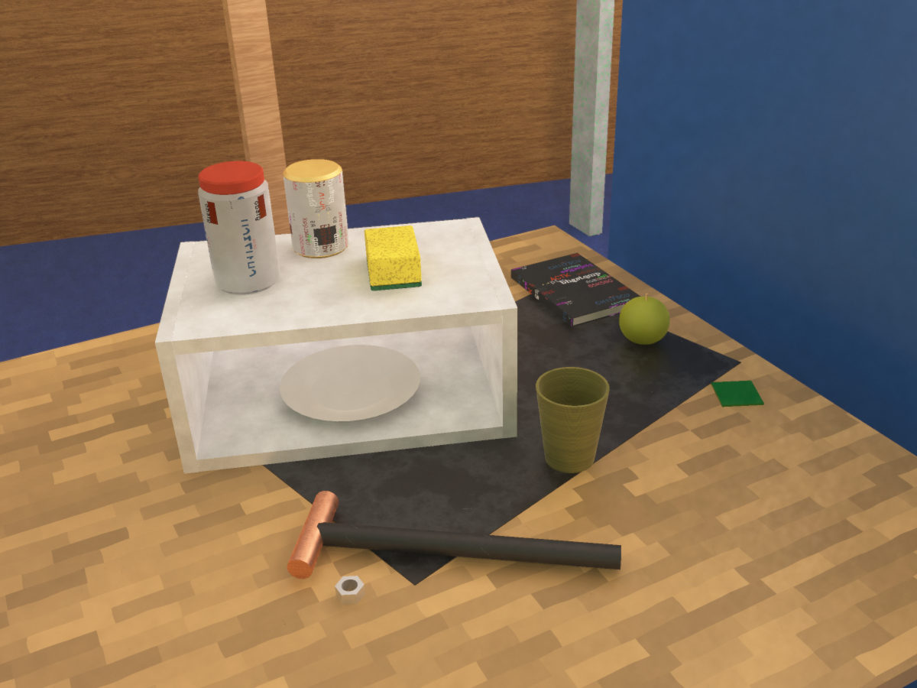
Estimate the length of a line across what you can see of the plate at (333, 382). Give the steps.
Real span: about 18.3 cm
Edges: (280, 382), (419, 382)
Span in the image = 419 - 280 = 139 px
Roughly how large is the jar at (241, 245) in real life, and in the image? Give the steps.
Real span: about 15.6 cm
Edges: (229, 161), (248, 294)
Span in the image = sqrt((248 - 229)^2 + (294 - 161)^2) = 134 px
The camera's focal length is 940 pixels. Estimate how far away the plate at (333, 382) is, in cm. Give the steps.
Depth = focal length * real span / span in the image = 940 * 18.3 / 139 = 123.8 cm
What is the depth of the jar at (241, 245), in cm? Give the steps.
Depth = focal length * real span / span in the image = 940 * 15.6 / 134 = 109.4 cm
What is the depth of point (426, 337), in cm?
136.5
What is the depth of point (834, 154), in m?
1.290
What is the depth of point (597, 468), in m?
1.124
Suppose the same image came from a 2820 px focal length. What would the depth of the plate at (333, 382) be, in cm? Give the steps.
Depth = focal length * real span / span in the image = 2820 * 18.3 / 139 = 371.3 cm
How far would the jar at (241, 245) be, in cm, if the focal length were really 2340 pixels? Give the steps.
Depth = focal length * real span / span in the image = 2340 * 15.6 / 134 = 272.4 cm
